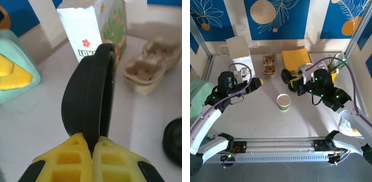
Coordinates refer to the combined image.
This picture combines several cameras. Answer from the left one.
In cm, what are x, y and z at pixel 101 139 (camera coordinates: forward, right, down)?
(8.6, 0.6, 2.8)

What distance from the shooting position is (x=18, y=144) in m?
0.47

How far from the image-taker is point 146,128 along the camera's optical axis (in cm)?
40.2

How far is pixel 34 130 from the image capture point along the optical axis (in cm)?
49.2

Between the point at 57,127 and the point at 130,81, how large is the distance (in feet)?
0.88

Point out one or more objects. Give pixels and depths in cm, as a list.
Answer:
- black lid (90,94): 7.9 cm

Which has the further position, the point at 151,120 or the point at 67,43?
the point at 67,43

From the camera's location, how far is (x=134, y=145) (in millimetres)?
382

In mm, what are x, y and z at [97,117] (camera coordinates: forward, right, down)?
(78, 3, 14)

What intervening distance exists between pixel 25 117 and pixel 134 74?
1.335ft

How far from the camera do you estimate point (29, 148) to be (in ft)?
1.49

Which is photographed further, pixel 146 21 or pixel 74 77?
pixel 146 21

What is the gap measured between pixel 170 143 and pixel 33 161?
12.71 inches

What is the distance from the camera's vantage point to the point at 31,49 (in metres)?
0.74

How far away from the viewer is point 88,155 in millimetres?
68

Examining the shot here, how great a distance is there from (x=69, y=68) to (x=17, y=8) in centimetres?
33.0

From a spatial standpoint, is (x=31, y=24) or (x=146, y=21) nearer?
(x=146, y=21)

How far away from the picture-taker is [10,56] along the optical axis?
19.83 inches
